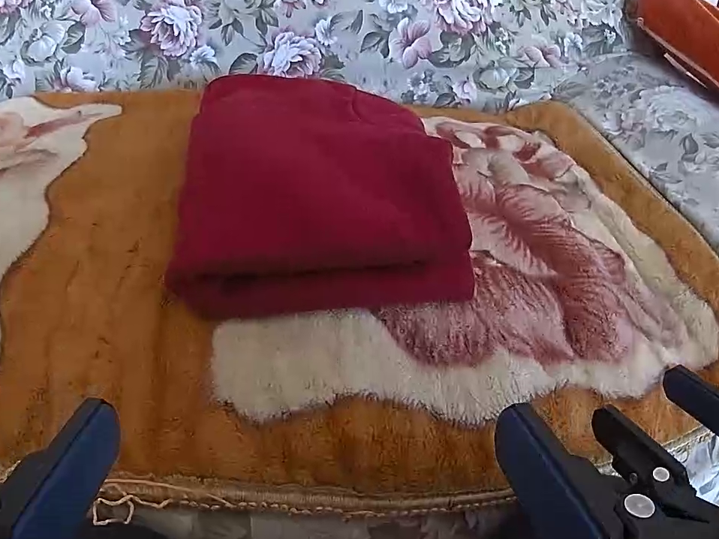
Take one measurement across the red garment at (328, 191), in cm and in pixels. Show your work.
Actual size ≈ 16.5 cm
Edge pixels: (180, 199), (455, 185)
Apparent size = √((455 − 180)² + (199 − 185)²) = 275 px
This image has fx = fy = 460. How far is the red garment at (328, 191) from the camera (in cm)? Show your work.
Depth = focal length × actual size ÷ apparent size = 460 × 16.5 ÷ 275 = 27.6 cm
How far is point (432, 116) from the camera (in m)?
0.538
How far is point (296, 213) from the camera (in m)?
0.252
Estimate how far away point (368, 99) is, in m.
0.394
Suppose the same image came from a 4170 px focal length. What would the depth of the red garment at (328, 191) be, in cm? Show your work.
Depth = focal length × actual size ÷ apparent size = 4170 × 16.5 ÷ 275 = 250.2 cm
